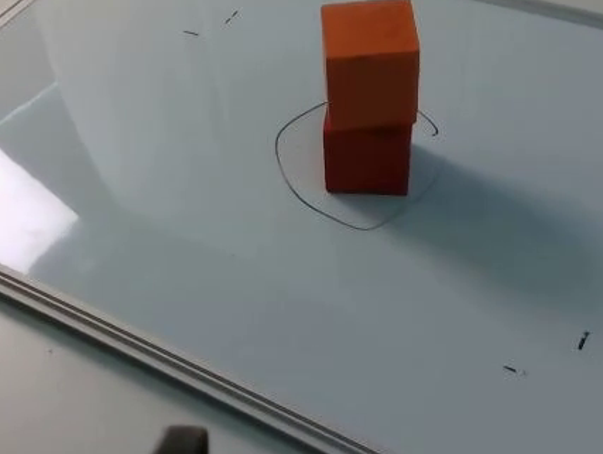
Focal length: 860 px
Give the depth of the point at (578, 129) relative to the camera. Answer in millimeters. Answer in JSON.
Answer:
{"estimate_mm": 561}
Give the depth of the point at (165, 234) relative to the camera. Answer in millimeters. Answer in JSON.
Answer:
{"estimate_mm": 518}
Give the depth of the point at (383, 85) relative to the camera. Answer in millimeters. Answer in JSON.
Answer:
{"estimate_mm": 470}
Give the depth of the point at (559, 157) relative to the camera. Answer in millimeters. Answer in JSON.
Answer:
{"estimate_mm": 544}
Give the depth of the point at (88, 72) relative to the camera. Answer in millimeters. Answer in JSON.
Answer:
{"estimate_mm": 633}
